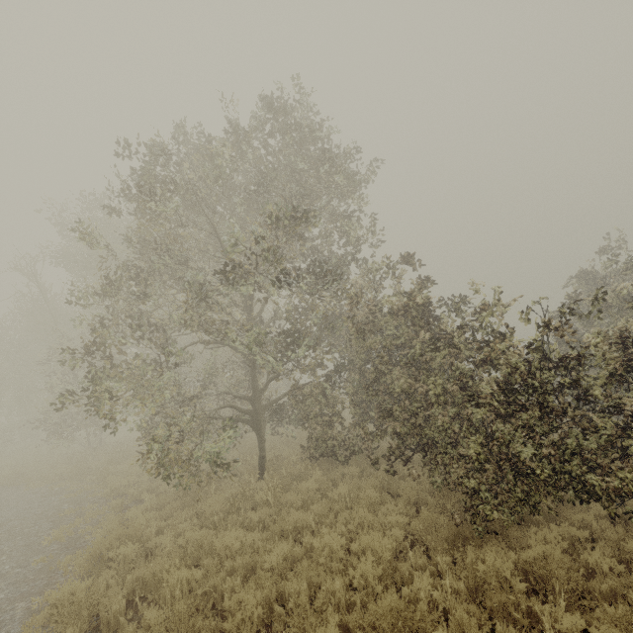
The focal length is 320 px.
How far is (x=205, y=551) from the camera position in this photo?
6.34m

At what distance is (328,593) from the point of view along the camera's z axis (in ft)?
15.6

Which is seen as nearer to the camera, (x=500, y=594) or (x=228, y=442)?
(x=500, y=594)

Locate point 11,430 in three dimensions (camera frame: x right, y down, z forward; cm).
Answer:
(-2250, 843, 2334)

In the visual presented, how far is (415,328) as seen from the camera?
26.0ft

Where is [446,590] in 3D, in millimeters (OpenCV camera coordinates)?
(1820, 3841, 4430)

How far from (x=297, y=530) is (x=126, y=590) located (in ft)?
10.6

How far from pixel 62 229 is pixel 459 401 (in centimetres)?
2337

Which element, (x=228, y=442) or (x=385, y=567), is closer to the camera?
(x=385, y=567)

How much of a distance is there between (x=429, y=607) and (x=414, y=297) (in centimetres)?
570

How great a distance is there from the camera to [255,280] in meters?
7.52

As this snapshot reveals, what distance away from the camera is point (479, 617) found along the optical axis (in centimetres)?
411

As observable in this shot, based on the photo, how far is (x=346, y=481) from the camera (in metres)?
9.32

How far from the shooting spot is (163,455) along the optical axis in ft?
24.3

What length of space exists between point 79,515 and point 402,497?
1009 centimetres

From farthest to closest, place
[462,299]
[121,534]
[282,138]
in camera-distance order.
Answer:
[282,138] → [462,299] → [121,534]

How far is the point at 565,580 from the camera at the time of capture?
4.18m

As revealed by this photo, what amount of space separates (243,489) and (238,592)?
381 cm

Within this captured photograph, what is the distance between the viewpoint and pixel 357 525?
6.86 meters

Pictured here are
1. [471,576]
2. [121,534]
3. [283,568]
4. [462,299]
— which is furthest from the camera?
[462,299]

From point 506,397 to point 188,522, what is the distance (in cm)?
786

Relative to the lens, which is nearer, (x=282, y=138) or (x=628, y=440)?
(x=628, y=440)

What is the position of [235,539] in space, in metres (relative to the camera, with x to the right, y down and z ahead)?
(-1.60, 4.43, 6.29)
